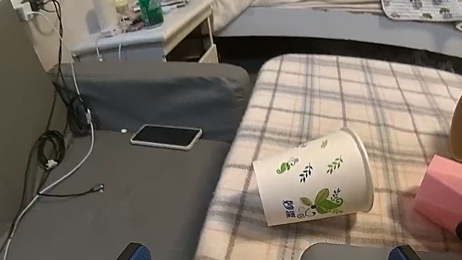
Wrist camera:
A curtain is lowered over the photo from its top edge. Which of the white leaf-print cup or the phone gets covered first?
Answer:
The phone
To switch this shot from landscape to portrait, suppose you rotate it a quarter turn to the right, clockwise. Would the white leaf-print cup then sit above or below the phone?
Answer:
Below
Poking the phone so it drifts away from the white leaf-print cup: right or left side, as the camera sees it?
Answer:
Right
